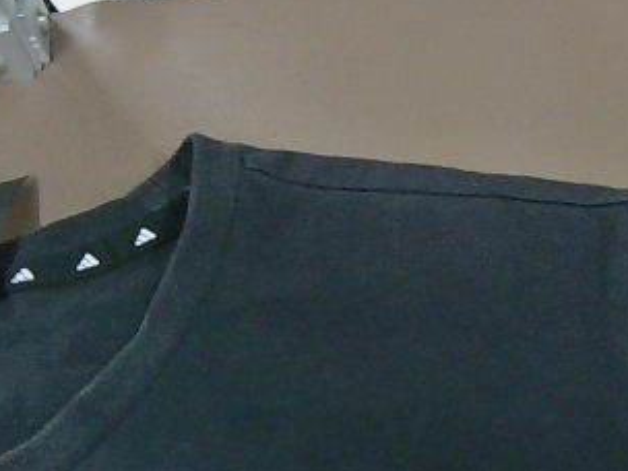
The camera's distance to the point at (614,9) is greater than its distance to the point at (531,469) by 9 centimetres.
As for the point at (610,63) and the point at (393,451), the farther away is the point at (610,63).
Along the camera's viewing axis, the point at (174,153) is 33 centimetres out.
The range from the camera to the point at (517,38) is 35 centimetres.
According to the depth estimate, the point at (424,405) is 27 centimetres from the camera.
